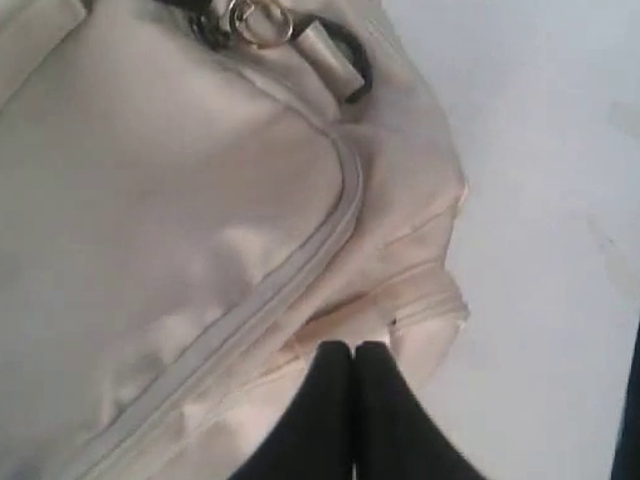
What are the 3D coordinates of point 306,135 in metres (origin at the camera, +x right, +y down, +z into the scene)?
(-0.006, -0.047, 0.275)

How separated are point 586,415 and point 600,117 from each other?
0.708ft

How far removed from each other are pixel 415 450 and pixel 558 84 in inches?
17.29

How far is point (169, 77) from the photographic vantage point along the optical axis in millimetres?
294

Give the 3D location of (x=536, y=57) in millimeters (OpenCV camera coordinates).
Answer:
(164, -139, 464)

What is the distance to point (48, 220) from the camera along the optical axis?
0.932 ft

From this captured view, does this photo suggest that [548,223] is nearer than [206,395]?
No

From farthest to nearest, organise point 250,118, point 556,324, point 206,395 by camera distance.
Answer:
1. point 556,324
2. point 250,118
3. point 206,395

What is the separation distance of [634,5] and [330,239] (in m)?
0.394

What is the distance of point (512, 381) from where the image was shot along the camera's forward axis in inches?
15.34

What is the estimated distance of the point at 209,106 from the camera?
0.935 ft

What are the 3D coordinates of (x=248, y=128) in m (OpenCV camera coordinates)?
(-0.032, -0.050, 0.278)

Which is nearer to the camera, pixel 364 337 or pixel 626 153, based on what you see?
pixel 364 337

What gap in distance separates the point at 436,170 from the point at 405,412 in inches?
7.99

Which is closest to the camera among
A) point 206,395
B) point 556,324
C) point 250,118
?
point 206,395

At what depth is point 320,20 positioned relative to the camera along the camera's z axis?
321 millimetres

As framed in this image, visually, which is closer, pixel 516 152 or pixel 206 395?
pixel 206 395

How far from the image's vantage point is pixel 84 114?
29.8 centimetres

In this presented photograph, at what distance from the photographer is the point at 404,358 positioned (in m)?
0.271

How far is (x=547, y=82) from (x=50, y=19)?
13.34 inches

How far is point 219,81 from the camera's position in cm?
28.8

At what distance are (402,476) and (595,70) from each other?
1.537 feet

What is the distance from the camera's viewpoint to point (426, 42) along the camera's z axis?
45.7 cm
